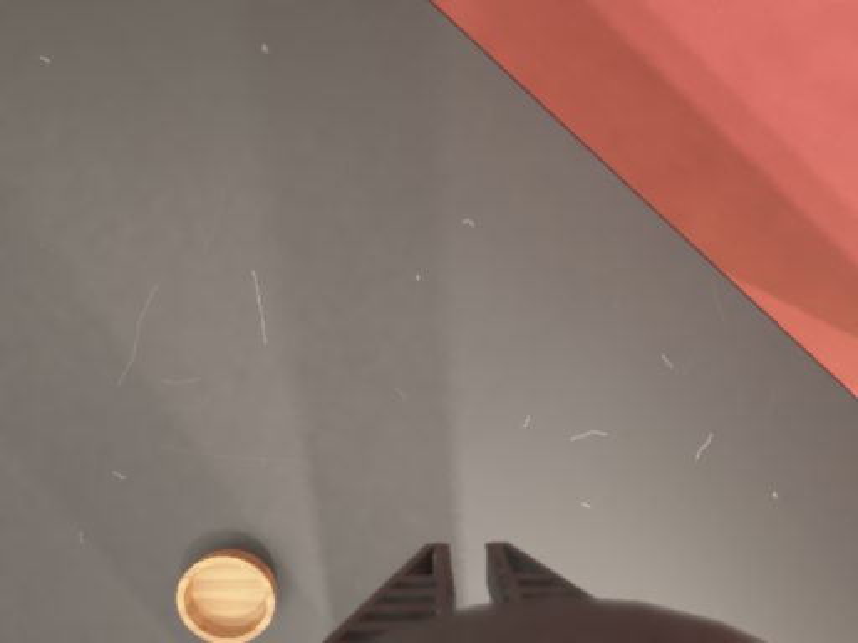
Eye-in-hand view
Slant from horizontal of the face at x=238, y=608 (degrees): 0
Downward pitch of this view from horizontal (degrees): 81
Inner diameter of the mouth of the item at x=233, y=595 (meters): 0.05
